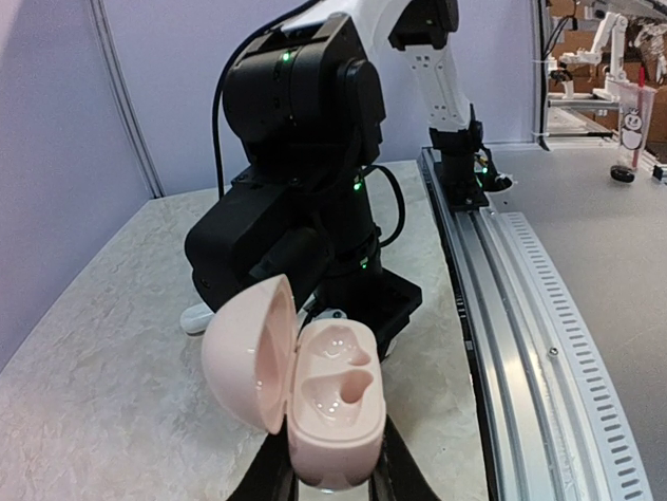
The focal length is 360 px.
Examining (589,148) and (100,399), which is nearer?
(100,399)

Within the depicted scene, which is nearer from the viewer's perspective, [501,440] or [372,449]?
[372,449]

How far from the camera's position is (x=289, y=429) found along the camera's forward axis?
0.223 feet

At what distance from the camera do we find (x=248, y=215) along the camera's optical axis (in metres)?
0.162

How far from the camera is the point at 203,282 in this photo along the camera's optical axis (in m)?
0.178

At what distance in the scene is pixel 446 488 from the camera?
229 millimetres

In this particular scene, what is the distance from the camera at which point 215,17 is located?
2.204ft

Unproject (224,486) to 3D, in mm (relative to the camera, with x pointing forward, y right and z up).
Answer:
(259, -95, -207)

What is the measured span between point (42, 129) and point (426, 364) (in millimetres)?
811

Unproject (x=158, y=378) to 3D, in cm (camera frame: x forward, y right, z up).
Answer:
(37.3, -20.6, -15.2)

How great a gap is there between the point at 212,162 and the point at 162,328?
56.0cm

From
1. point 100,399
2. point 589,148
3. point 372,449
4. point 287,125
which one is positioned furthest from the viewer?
point 589,148

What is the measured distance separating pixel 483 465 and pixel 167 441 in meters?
0.295

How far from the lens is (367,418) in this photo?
0.067 meters

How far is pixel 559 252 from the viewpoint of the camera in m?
0.428

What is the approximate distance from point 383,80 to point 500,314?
58.1 centimetres

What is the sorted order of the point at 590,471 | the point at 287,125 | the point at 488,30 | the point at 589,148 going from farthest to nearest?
the point at 589,148 > the point at 488,30 > the point at 590,471 > the point at 287,125

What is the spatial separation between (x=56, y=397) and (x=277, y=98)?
478 mm

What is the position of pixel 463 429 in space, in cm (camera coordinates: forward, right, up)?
(27.0, 11.2, -15.4)

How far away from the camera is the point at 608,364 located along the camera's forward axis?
0.274 m

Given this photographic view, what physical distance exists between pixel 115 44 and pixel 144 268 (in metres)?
0.624

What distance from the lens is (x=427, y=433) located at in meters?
0.274

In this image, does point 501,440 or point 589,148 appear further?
point 589,148
